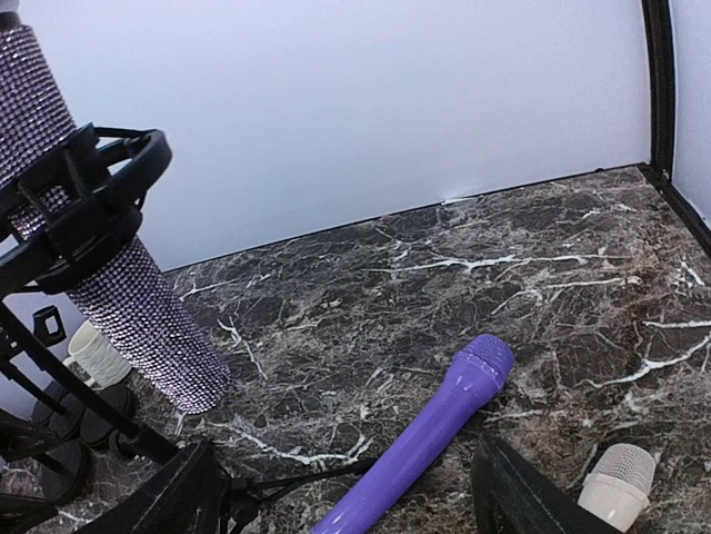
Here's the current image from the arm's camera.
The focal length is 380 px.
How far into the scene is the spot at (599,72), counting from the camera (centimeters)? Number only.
39.5
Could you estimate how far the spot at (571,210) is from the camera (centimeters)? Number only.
42.5
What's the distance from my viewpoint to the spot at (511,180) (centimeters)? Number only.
52.9
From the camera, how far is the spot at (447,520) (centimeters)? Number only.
23.2
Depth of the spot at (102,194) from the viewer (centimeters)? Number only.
8.8
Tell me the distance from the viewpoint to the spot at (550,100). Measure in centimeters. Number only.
43.9
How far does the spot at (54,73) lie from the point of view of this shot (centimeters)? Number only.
51.0
